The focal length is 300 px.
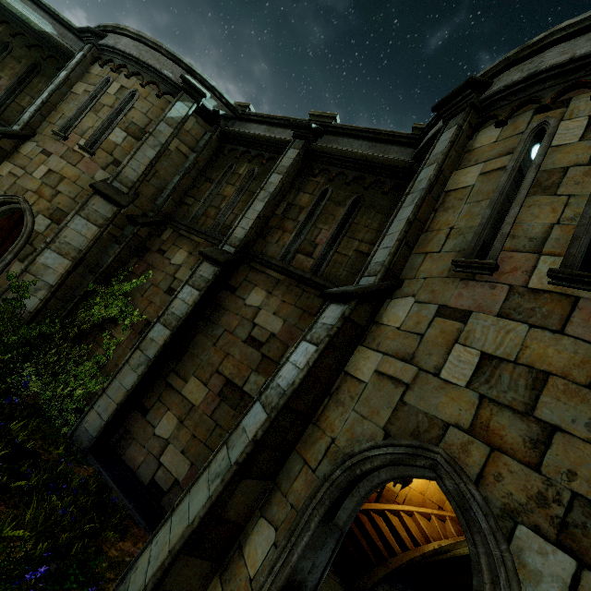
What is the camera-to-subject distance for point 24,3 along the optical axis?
10562 mm

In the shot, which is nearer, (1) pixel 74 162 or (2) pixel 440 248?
(2) pixel 440 248

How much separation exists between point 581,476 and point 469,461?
0.78 meters

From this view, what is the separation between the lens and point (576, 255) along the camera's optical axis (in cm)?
316

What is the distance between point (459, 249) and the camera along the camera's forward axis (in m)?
4.13

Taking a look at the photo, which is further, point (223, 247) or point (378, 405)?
point (223, 247)

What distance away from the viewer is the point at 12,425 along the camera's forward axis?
5.66 metres

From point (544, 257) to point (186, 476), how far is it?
6.91 meters

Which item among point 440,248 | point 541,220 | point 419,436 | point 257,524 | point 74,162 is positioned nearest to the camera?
point 419,436

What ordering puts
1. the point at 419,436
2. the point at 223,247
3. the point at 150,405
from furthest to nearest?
the point at 223,247 → the point at 150,405 → the point at 419,436

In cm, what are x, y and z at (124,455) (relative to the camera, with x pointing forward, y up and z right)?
(645, -350, -374)

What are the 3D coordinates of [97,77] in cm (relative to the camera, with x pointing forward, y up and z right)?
(969, 716, -649)

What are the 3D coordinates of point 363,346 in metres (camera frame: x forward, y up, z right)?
(4.42, -0.77, 1.01)

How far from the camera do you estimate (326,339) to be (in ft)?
13.8

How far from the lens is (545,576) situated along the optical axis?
2209 millimetres

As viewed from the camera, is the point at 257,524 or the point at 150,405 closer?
the point at 257,524

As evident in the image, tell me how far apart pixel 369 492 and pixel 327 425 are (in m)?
0.91

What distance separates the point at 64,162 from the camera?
351 inches

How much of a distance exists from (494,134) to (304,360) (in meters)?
4.84

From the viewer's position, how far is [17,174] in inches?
346

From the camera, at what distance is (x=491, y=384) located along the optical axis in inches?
118

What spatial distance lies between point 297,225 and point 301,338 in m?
3.94

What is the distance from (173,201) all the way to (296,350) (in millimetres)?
7499
